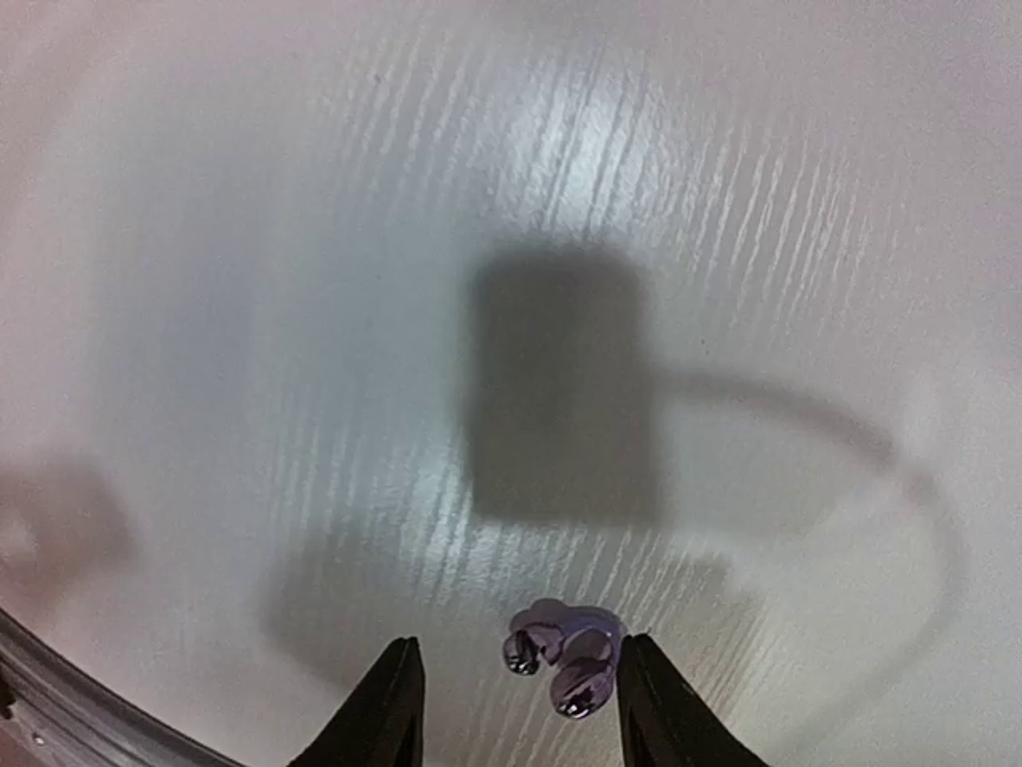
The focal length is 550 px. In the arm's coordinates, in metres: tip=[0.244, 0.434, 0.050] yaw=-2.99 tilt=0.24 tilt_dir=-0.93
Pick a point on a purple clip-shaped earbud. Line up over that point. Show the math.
Purple clip-shaped earbud: pixel (577, 639)
Going straight down, the gripper lands at: (537, 553)
Gap right in the image ≈ 0.010 m
Gap up in the image ≈ -0.026 m
Image right, in the arm's axes = (cos(yaw), sin(yaw)) = (cos(-2.99), sin(-2.99)) = (-0.989, -0.151)
Image up, in the arm's axes = (-sin(yaw), cos(yaw)) = (0.151, -0.989)
Move = gap right * image right + gap up * image up = 0.010 * (-0.989, -0.151) + (-0.026) * (0.151, -0.989) = (-0.014, 0.024) m
New position = tip + move = (0.244, 0.434) + (-0.014, 0.024) = (0.230, 0.458) m
Length of the move = sqrt((-0.014)^2 + 0.024^2) = 0.028 m
Lined up before the move (within 0.02 m)? 0.028 >= 0.02, so no
